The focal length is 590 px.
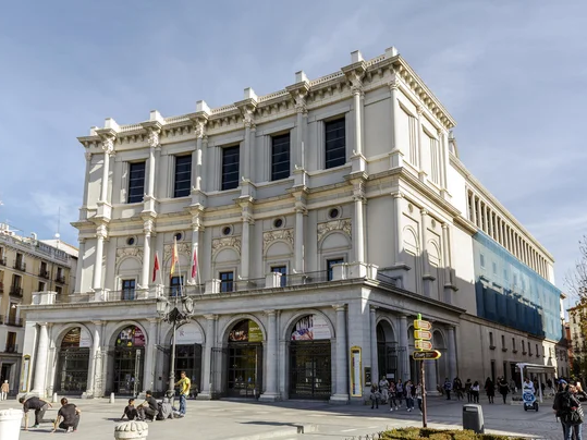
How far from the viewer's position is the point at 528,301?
65.1m

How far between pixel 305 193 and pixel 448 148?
13.3 metres

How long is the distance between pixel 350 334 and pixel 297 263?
27.8ft

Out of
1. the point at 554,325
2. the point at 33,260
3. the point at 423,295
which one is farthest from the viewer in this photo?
the point at 554,325

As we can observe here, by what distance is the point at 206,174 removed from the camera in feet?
144

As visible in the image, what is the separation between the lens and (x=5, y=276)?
55750 mm

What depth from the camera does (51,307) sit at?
40.8m

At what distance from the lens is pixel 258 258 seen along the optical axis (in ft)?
131

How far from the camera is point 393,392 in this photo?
91.0 feet

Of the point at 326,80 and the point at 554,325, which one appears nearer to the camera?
the point at 326,80

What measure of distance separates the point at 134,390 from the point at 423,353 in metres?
24.5

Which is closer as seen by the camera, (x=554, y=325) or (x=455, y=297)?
(x=455, y=297)

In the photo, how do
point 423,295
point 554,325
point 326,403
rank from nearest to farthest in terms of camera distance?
point 326,403
point 423,295
point 554,325

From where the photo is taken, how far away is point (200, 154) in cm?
4391

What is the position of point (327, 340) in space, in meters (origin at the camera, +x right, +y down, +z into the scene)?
(1.82, 6.47, 31.98)

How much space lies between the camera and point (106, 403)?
3317 centimetres

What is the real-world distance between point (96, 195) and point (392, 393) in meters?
29.6

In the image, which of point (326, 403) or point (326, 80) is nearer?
point (326, 403)

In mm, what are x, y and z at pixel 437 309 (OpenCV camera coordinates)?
(9271, 5791, 38302)

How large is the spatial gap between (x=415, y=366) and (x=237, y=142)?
20.0 metres

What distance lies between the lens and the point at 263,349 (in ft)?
112

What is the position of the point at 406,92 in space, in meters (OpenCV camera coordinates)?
(7.49, -8.46, 39.28)

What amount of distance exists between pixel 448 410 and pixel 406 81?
852 inches
